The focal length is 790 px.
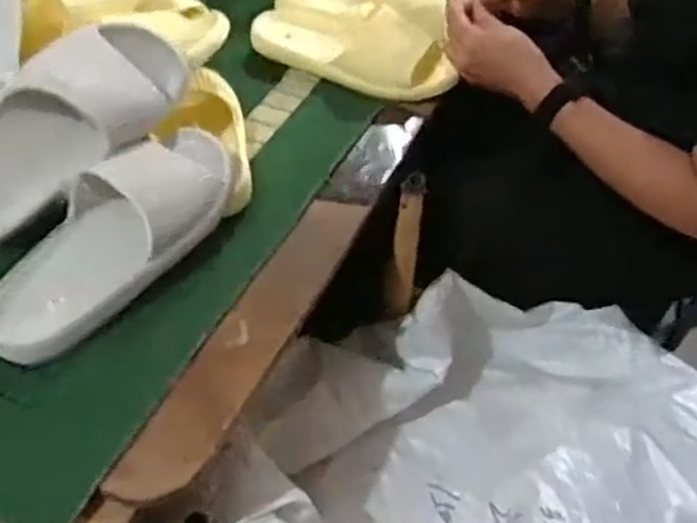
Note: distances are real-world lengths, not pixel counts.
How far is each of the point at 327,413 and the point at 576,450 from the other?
0.282 m

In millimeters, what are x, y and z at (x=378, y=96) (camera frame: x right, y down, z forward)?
(35, -187, 903)

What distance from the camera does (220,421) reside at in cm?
60.2

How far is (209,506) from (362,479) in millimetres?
185

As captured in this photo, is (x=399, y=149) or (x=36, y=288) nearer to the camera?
(x=36, y=288)

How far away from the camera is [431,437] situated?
0.879 m

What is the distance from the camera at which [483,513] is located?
0.812m

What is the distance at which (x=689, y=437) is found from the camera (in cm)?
86.2

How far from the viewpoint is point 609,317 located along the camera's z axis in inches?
38.68

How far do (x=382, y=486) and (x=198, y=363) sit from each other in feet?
0.950

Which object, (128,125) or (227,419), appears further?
(128,125)

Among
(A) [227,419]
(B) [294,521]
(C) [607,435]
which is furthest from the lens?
(C) [607,435]

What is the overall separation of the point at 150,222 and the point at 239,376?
5.84 inches

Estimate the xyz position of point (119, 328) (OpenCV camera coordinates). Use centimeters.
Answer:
(-19.0, 5.6, 67.6)

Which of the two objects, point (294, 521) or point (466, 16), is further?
point (466, 16)

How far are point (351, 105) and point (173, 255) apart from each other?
0.316 metres

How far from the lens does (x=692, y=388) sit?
2.968 ft

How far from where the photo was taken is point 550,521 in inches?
31.54

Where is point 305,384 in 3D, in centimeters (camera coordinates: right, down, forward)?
(-4.5, 12.9, 83.2)

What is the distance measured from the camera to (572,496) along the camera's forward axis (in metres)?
0.819

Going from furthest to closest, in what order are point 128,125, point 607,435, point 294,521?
point 607,435, point 128,125, point 294,521

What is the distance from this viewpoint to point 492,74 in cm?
86.3

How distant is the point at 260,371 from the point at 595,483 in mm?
415
